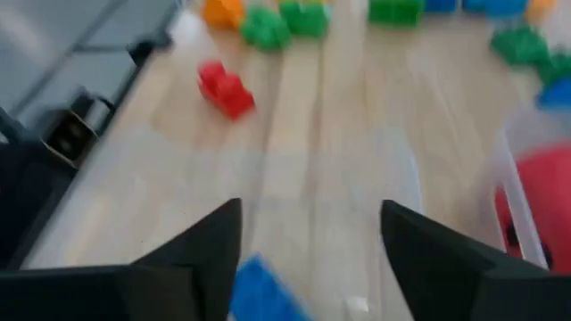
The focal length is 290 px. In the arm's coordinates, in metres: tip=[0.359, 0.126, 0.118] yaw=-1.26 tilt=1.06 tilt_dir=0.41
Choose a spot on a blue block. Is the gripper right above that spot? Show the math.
Blue block: pixel (554, 99)
Going straight down, the gripper lands at: (328, 293)
Offset right in the picture ≈ 0.209 m
Offset up in the picture ≈ 0.146 m
Picture right, in the arm's axes = (cos(yaw), sin(yaw)) = (cos(-1.26), sin(-1.26)) = (0.306, -0.952)
Picture up, in the arm's axes = (-sin(yaw), cos(yaw)) = (0.952, 0.306)
Move = offset right * picture right + offset up * picture up = 0.209 * (0.306, -0.952) + 0.146 * (0.952, 0.306) = (0.203, -0.154) m
Goal = tip + move = (0.359, 0.126) + (0.203, -0.154) = (0.562, -0.028) m
Length of the move = sqrt(0.203^2 + (-0.154)^2) = 0.255 m
Lined up (within 0.02 m)? 0.255 >= 0.02, so no
